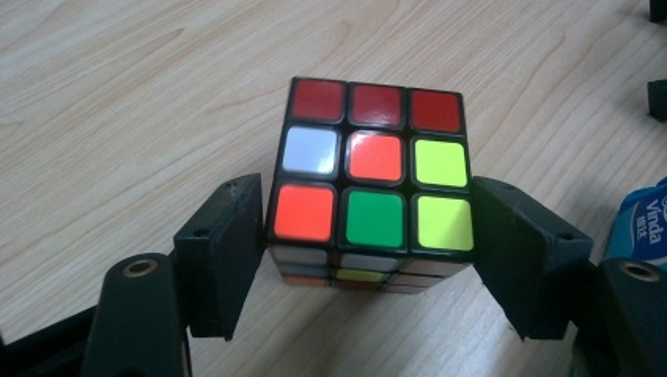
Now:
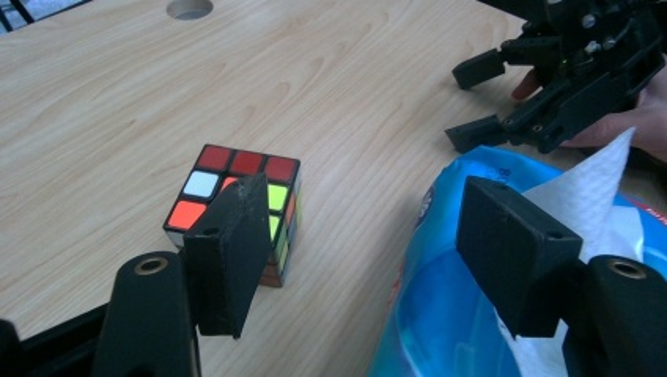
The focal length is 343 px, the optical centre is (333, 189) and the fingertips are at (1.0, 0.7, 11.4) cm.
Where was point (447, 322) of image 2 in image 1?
out of view
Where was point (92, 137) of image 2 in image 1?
[124, 48]
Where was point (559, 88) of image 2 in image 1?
out of view
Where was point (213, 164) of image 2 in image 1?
[318, 111]
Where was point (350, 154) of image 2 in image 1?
[492, 108]
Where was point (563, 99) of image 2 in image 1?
out of view
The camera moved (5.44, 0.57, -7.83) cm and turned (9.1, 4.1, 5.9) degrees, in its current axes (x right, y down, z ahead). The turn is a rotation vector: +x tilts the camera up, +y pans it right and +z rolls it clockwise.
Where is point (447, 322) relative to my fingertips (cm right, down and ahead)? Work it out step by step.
In image 1: out of view, so can't triangulate
Estimated depth ≈ 13.5 cm
Right of the camera = (x - centre x) * depth / focal length = (447 - 333) * 13.5 / 343 = 4.5 cm
Down from the camera = (y - centre y) * depth / focal length = (322 - 189) * 13.5 / 343 = 5.2 cm
Offset = (right, down, depth) - fingertips = (4.5, 5.2, 13.5) - (1.0, 0.7, 11.4) = (3.5, 4.5, 2.1) cm
Between the fingers? no
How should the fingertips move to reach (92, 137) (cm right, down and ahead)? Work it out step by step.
In image 1: (124, 48)
Lens distortion: small, but the parallax is too slight for a reliable depth
Estimated depth ≈ 26.3 cm
Right of the camera ≈ -18.8 cm
Down from the camera ≈ -4.0 cm
Offset = (right, down, depth) - fingertips = (-18.8, -4.0, 26.3) - (1.0, 0.7, 11.4) = (-19.8, -4.7, 14.9) cm
Between the fingers? no
